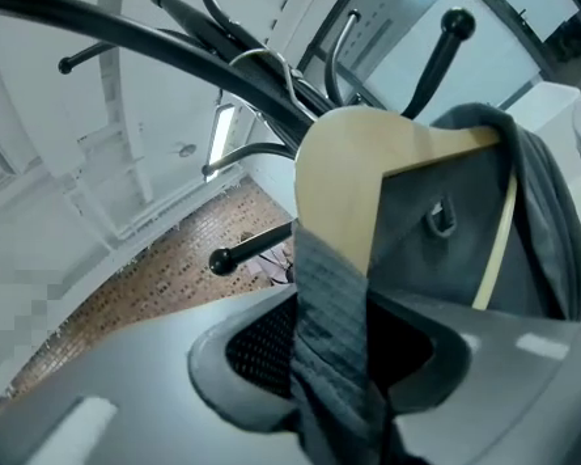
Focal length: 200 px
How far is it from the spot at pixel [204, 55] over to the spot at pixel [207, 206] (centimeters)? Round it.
approx 328 cm
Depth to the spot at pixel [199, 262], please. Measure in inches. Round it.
The spot at pixel [199, 262] sits about 109 in away.
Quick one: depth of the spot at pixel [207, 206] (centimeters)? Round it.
It's roughly 309 cm from the lens.
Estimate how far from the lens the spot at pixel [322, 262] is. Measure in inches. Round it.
Maybe 3 in.
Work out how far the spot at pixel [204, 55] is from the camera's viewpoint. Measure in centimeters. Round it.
It's 8 cm away.
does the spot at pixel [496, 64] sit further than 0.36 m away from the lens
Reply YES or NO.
YES
